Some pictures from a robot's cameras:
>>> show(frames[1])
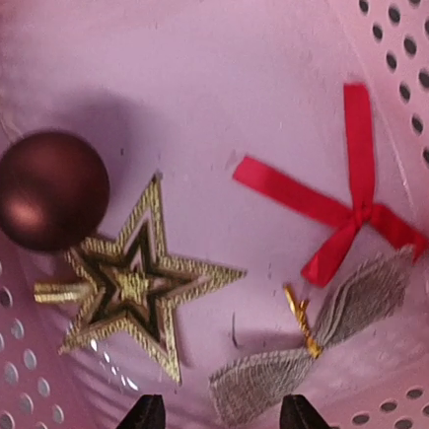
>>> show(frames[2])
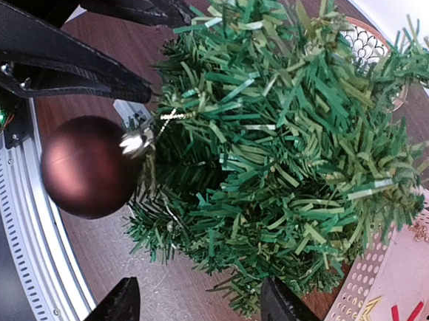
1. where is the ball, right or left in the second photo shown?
left
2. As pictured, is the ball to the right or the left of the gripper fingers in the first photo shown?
left
